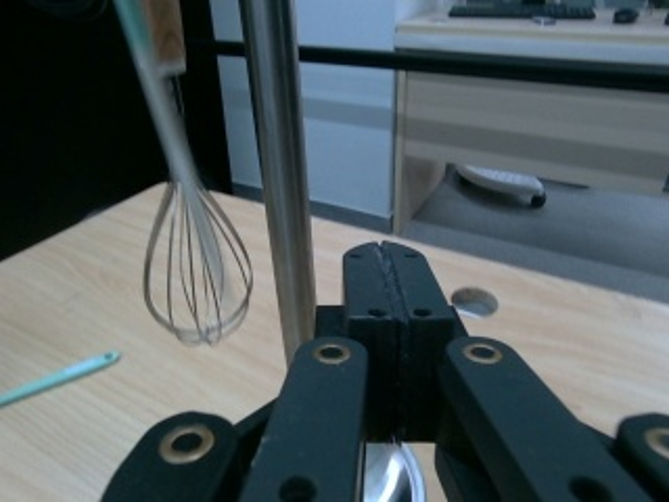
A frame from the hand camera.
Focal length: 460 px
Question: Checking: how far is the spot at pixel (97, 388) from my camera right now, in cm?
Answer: Roughly 40.1 cm from the viewpoint.

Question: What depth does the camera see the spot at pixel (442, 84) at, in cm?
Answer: Approximately 139.8 cm.

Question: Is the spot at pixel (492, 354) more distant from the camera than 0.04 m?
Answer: Yes

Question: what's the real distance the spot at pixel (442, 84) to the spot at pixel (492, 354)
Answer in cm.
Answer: Looks like 146.2 cm.

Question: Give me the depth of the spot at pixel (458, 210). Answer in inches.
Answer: Roughly 74.0 in.

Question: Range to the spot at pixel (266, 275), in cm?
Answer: 53.7 cm, roughly.

